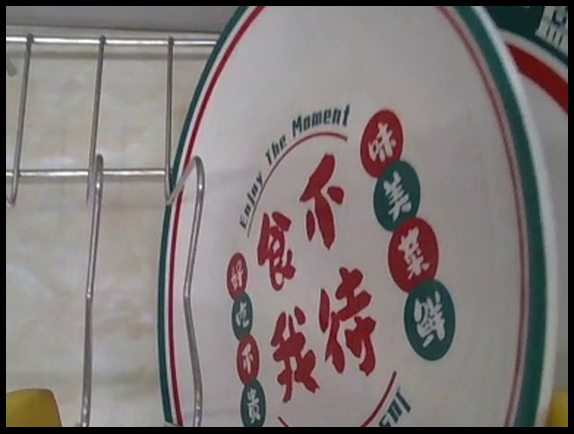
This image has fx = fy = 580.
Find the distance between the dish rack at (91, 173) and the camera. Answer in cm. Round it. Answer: about 26 cm
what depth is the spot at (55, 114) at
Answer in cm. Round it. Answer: about 27 cm
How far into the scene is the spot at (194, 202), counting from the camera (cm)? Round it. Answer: about 21 cm
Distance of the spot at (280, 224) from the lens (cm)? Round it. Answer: about 17 cm
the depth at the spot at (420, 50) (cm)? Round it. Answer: about 12 cm
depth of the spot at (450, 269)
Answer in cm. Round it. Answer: about 11 cm
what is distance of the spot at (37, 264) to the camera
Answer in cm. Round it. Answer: about 25 cm
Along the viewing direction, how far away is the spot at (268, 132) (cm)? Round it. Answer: about 18 cm
